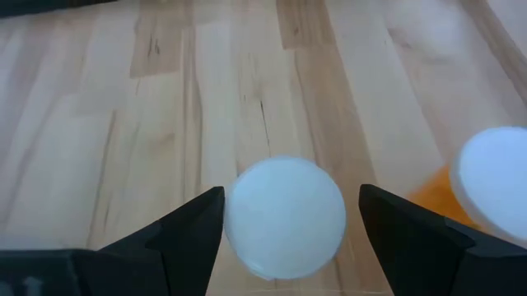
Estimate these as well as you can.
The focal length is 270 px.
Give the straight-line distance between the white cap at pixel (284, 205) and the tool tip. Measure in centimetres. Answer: Roughly 1.3 centimeters
